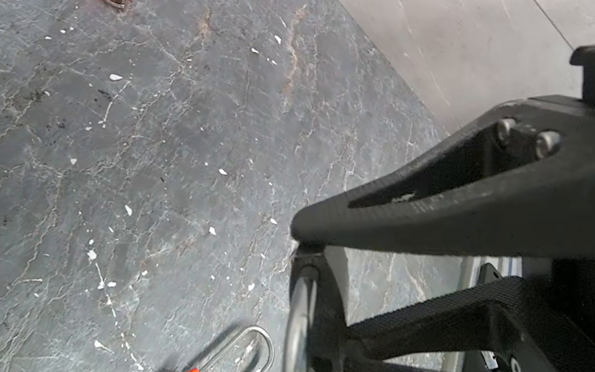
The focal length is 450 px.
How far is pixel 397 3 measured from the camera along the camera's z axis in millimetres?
651

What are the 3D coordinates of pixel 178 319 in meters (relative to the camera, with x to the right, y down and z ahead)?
(-0.075, 0.078, 0.285)

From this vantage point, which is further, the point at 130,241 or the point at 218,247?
the point at 218,247

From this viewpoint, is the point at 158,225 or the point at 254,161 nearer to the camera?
the point at 158,225

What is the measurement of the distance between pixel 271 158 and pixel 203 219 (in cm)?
9.7

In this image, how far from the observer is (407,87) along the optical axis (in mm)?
640

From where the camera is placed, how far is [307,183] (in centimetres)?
41.6

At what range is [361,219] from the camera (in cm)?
10.2

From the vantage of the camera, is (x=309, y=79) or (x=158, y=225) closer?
(x=158, y=225)

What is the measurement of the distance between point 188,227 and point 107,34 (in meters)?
0.16

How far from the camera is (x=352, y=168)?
1.547 feet

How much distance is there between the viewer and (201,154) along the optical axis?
0.35 m

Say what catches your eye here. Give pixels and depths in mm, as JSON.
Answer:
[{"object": "shackle", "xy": [295, 365], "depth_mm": 94}]

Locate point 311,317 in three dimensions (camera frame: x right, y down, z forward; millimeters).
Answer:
(3, 28, 105)

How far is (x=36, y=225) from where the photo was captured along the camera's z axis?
0.26 metres

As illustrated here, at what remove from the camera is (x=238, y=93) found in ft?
1.34

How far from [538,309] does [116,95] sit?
0.30m

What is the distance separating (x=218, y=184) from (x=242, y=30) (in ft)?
0.60
